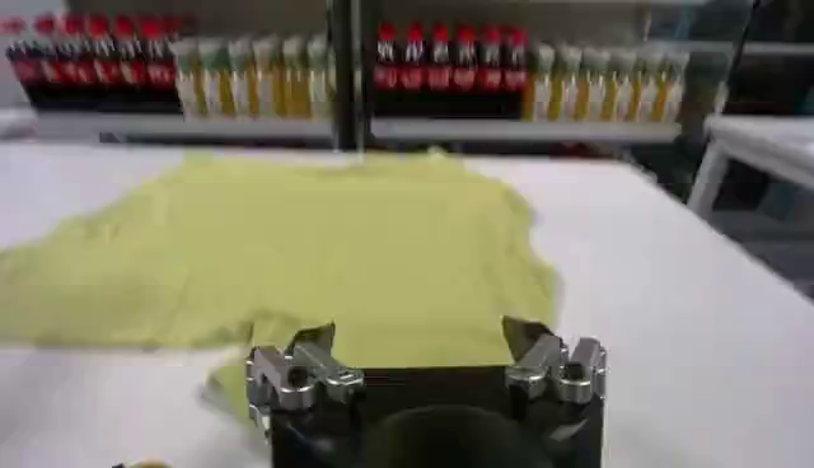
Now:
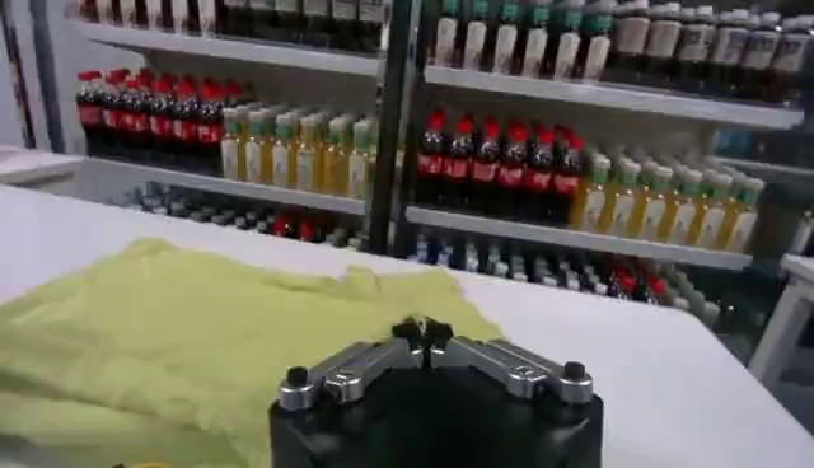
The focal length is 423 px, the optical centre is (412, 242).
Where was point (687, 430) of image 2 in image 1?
[622, 228]
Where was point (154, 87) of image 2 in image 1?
[88, 30]
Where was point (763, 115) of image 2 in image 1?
out of view
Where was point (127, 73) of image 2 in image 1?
[54, 18]
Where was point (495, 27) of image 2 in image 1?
out of view
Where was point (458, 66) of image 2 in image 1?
out of view
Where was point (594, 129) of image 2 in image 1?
[536, 25]
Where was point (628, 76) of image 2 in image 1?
out of view
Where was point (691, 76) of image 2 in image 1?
out of view
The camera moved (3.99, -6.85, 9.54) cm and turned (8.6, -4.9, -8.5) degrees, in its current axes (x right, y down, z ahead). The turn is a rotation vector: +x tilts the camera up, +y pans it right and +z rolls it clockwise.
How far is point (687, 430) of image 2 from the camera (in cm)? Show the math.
In image 1: (622, 228)
Lens distortion: small
Without the rotation = (622, 228) rotated by (-8.6, 4.9, 8.5) degrees = (667, 328)
Shift in y = 328 − 430 = -102 px
Pixels from centre = 328 − 242 = 86 px
Depth = (focal length × move down − pixels from centre × move ahead) / shift = (423 × (-6.85) − 86 × 9.54) / (-102) = (-2897.55 − 820.44) / (-102) = -3717.99 / (-102) = 36.5 cm
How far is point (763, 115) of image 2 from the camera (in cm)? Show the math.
In image 1: out of view, so can't triangulate
Estimated depth ≈ 97.8 cm
